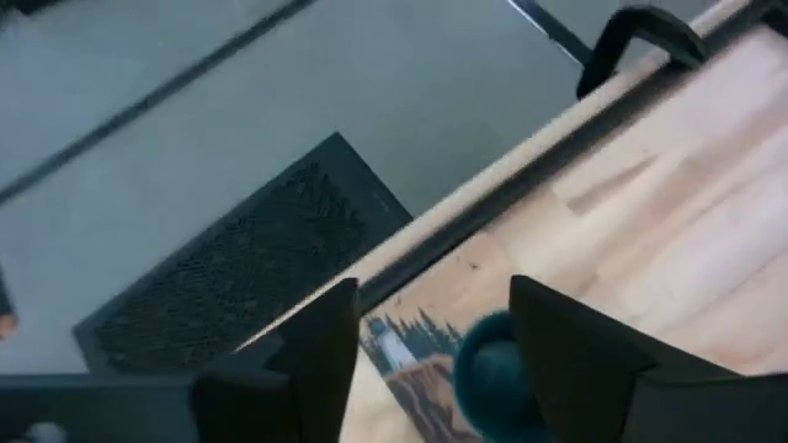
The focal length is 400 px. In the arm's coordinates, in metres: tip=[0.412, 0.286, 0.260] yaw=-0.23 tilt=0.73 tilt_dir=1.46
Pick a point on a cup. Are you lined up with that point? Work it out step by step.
Cup: pixel (494, 368)
Going straight down, the gripper lands at: (443, 354)
Error right in the image ≈ 0.031 m
Error up in the image ≈ -0.015 m
Image right, in the arm's axes = (cos(yaw), sin(yaw)) = (cos(-0.23), sin(-0.23)) = (0.974, -0.228)
Image up, in the arm's axes = (-sin(yaw), cos(yaw)) = (0.228, 0.974)
Move = error right × image right + error up × image up = 0.031 × (0.974, -0.228) + (-0.015) × (0.228, 0.974) = (0.027, -0.022) m
Goal = tip + move = (0.412, 0.286) + (0.027, -0.022) = (0.439, 0.264) m
Length of the move = √(0.027² + (-0.022)²) = 0.035 m
Lined up (within 0.02 m)? 0.035 ≥ 0.02, so no
